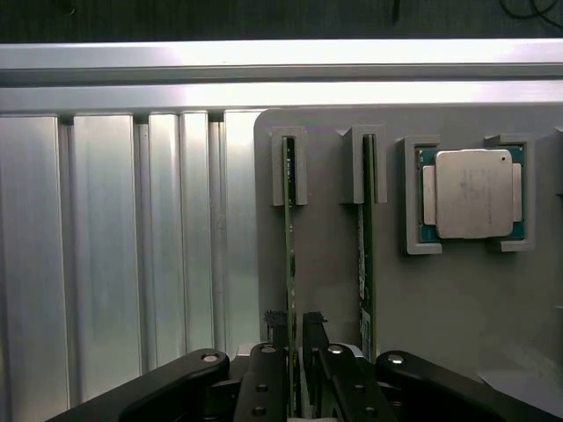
Input: Compute the depth of the processor chip at pixel [474, 192] in camera coordinates. Roughly is fine.
Output: 17 centimetres
Input: Please verify whether the lens is less than 10 centimetres from the grey holder at pixel [326, 264]. True or false?
Output: False
Input: the spot at [495, 200] further than 40 centimetres from cam
True or false?
Output: False
Input: How much distance separates the camera from the spot at [360, 272]? Roughly is fine.
Output: 18 centimetres
Input: How far is it from the grey holder at pixel [326, 264] over to the processor chip at pixel [474, 192]? Roughly is fine.
Output: 8 centimetres
